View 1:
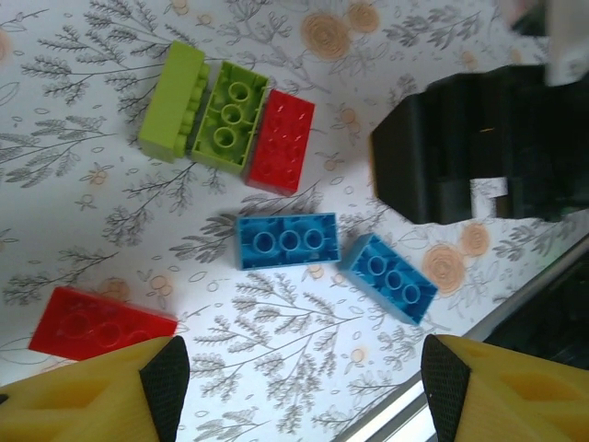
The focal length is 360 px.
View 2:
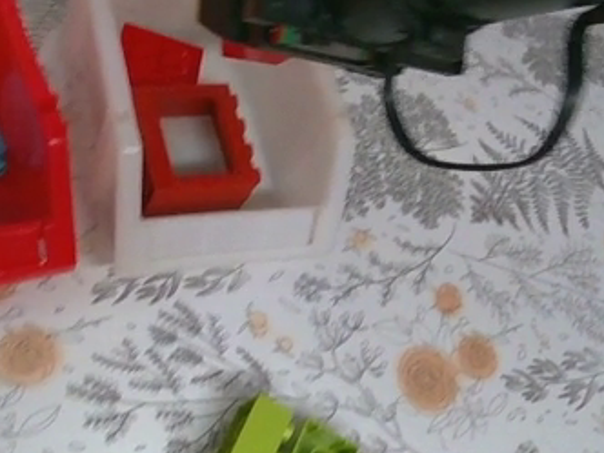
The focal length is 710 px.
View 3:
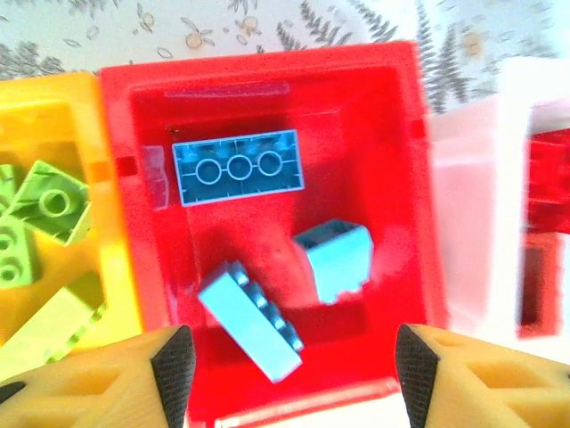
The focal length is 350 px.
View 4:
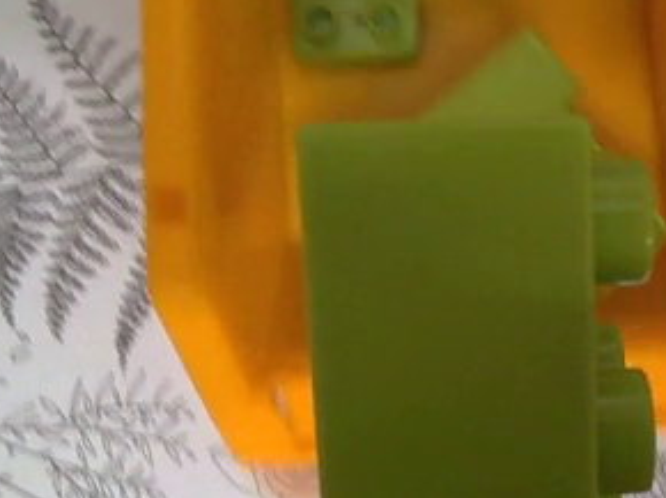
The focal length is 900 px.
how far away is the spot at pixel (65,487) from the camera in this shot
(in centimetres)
Approx. 24.3 cm
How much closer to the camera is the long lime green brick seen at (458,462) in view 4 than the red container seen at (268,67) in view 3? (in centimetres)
6.8 cm
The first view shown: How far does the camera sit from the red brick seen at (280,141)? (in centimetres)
Approx. 23.1 cm
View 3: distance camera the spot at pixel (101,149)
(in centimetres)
Approx. 12.1 cm
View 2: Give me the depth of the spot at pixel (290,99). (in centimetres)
Approx. 39.9 cm
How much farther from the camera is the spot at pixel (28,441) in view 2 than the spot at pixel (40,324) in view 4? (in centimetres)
6.6 cm
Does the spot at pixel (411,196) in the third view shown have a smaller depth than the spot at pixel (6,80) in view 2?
Yep
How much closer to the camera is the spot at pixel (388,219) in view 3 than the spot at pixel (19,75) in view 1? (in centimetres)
4.3 cm
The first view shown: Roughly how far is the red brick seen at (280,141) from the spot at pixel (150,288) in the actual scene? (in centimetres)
Approx. 12.1 cm
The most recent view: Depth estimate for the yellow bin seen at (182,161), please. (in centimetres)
Approx. 16.5 cm
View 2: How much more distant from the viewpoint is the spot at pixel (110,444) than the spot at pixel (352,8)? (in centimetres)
Approx. 8.1 cm
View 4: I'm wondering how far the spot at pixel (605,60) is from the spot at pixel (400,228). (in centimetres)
Approx. 19.0 cm
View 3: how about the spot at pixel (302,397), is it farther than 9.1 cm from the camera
Yep
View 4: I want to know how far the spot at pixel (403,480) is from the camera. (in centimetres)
Approx. 6.0 cm
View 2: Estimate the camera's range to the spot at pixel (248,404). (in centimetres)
Approx. 33.8 cm
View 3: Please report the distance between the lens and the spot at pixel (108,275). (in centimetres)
Approx. 12.5 cm
